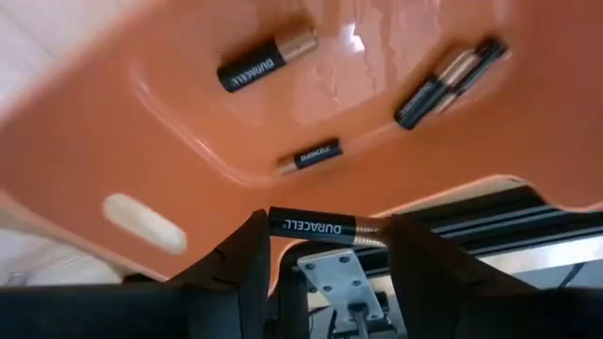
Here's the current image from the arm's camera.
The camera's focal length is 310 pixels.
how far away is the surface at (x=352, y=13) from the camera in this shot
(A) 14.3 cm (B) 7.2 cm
(A)

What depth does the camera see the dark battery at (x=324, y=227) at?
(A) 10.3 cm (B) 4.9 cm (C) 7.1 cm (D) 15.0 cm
(A)

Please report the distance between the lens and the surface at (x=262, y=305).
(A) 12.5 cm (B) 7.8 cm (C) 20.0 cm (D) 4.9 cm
(B)

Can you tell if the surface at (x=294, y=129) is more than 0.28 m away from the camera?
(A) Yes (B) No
(B)

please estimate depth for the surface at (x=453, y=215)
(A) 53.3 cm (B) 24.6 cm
(B)

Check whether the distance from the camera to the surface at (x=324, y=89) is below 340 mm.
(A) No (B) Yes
(B)

